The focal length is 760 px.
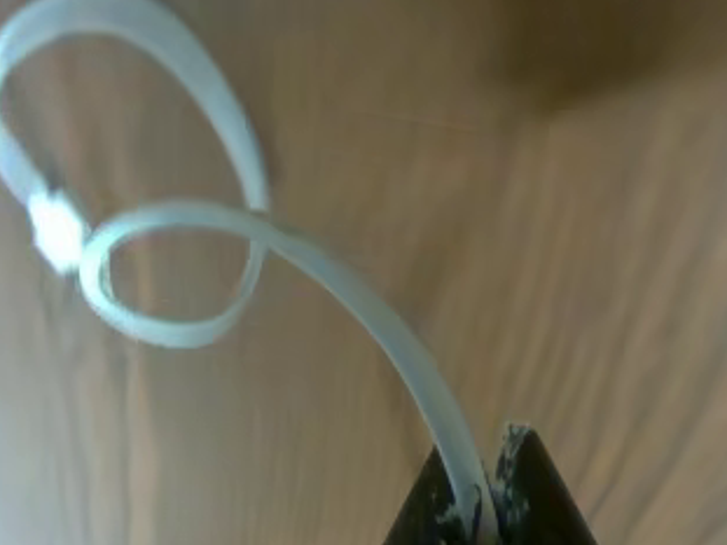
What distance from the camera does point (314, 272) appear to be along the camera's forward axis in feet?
0.619

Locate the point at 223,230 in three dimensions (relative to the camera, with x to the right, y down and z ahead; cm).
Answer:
(-3.5, -1.1, 20.1)

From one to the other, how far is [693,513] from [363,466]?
9.4cm

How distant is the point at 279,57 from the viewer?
0.160 meters

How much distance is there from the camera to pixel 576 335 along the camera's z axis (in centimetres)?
15.1

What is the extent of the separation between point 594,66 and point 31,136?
175 mm

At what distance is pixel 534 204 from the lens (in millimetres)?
141

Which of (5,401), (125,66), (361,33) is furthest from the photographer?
(5,401)

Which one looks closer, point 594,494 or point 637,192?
point 637,192

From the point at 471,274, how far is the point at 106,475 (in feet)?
0.758

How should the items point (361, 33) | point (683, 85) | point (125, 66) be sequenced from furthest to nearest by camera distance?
point (125, 66) > point (361, 33) > point (683, 85)

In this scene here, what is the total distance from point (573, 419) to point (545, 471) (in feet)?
0.293

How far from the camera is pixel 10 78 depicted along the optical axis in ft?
0.735

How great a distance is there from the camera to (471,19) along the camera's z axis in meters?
0.129

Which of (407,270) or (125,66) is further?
(125,66)

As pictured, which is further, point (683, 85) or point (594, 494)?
point (594, 494)

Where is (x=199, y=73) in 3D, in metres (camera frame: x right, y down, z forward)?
(-0.037, -0.045, 0.177)

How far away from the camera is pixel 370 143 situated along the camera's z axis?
157 mm

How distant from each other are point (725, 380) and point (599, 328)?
0.025m

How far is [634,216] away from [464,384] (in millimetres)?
65

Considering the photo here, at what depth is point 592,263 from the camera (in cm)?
14.0

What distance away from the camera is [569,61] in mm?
122

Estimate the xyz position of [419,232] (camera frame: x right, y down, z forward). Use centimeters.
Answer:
(1.2, -0.9, 16.2)
